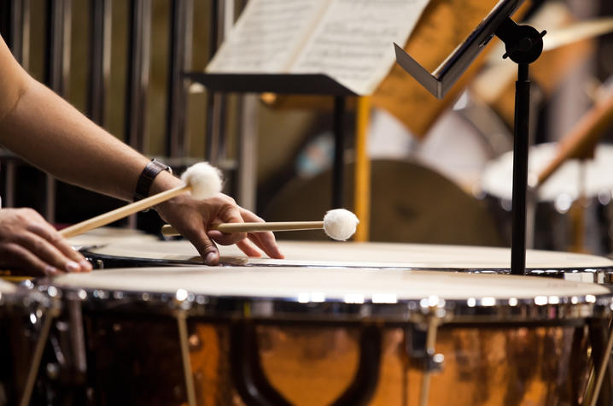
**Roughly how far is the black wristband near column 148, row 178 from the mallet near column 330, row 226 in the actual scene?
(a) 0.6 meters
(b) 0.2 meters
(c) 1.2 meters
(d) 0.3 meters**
(d)

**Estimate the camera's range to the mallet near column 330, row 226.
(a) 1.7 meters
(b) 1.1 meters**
(a)

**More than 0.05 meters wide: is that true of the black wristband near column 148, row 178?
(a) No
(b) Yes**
(a)

